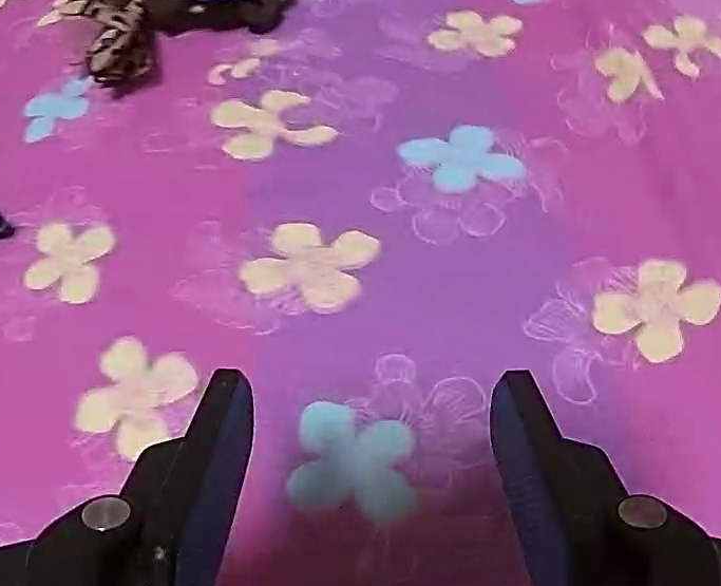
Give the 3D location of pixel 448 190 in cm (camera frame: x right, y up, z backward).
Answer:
(3.2, 3.7, -23.4)

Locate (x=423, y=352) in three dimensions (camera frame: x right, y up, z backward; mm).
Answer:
(19, -18, -200)

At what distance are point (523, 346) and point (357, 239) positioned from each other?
0.224 feet

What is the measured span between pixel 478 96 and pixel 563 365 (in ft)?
0.407

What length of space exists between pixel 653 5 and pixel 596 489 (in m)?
0.298

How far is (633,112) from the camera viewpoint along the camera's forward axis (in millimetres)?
250

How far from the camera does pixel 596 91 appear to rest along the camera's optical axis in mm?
258

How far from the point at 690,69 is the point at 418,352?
0.638ft

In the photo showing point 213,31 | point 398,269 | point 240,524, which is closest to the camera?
point 240,524

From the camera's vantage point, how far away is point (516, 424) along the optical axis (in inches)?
4.15

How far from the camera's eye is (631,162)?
0.775ft

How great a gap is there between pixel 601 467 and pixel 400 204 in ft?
0.503

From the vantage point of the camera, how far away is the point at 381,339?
204 mm

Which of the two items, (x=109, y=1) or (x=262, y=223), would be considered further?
(x=109, y=1)

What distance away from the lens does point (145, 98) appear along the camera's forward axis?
27.3 centimetres

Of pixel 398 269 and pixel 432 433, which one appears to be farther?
pixel 398 269

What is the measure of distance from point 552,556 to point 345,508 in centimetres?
10.3

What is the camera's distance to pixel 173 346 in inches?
8.12

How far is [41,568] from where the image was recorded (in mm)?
68

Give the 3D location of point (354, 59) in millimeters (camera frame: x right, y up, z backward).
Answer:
(-3, 104, -278)

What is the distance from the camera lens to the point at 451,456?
0.598 feet

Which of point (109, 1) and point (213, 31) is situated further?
point (213, 31)

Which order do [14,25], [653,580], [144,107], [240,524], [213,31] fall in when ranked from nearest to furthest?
1. [653,580]
2. [240,524]
3. [144,107]
4. [213,31]
5. [14,25]
